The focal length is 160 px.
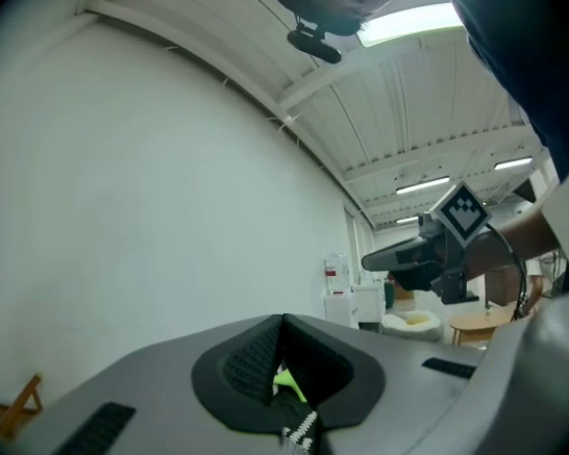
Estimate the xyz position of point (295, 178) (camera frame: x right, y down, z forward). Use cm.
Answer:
(10.6, -47.5, 149.0)

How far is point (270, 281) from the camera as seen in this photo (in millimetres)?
1019

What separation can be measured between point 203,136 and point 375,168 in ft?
9.338

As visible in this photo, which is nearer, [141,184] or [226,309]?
[141,184]

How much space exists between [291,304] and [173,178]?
1130 millimetres

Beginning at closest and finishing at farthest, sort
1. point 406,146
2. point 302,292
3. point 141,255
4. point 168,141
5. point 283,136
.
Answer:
point 141,255, point 168,141, point 302,292, point 283,136, point 406,146

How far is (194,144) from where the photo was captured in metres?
0.781

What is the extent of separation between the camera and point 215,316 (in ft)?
2.267

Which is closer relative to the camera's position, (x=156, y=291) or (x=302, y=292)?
(x=156, y=291)

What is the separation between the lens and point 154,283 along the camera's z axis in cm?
52.5

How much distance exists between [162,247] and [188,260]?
13.5 cm

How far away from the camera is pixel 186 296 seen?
613 millimetres

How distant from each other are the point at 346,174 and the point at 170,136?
270.1cm

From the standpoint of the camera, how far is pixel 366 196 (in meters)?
3.441

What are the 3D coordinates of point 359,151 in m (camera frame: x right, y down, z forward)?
(1.242, -1.287, 2.376)

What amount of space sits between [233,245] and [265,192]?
1.577 ft

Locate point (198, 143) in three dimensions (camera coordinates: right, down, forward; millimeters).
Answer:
(-500, -503, 801)

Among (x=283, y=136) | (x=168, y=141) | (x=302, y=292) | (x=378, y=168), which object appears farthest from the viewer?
(x=378, y=168)

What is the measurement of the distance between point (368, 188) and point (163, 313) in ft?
12.316

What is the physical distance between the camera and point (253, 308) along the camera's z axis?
87.0 cm

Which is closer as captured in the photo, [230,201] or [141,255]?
[141,255]

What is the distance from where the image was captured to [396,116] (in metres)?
1.603

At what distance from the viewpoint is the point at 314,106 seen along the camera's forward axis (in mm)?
1673
